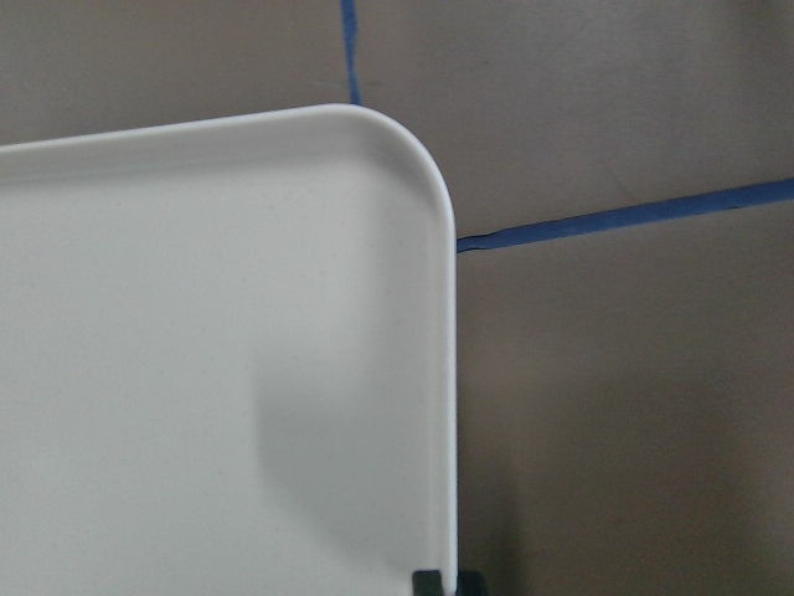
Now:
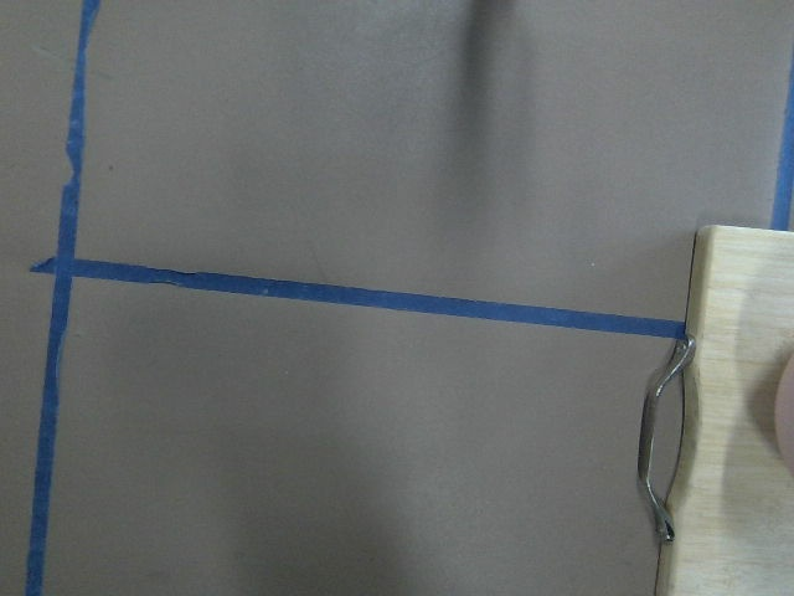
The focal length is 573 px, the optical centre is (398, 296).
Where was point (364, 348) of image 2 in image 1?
[701, 261]
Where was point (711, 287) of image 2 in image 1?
out of view
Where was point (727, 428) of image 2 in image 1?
out of view
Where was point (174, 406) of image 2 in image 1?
[505, 369]
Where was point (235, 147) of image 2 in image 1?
[508, 101]
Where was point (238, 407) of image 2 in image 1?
[573, 357]
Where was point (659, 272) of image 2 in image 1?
out of view
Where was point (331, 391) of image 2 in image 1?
[675, 318]
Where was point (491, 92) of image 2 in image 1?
out of view
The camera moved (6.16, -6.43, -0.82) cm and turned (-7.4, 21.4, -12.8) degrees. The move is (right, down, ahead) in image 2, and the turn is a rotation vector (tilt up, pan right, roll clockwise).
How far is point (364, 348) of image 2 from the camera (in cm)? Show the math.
In image 1: (701, 261)
Lens distortion: small
Without the rotation = (701, 261) rotated by (7.4, -21.4, 12.8) degrees = (474, 233)
Disparity in y = 233 − 348 = -115 px
Pixels from centre = 233 − 296 = -63 px
Depth = (focal length × move down − pixels from centre × move ahead) ÷ disparity = (573 × (-6.43) − (-63) × (-0.82)) ÷ (-115) = (-3684.39 − 51.66) ÷ (-115) = -3736.05 ÷ (-115) = 32.5 cm
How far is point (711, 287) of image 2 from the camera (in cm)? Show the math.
In image 1: out of view, so can't triangulate
Depth ≈ 31.5 cm
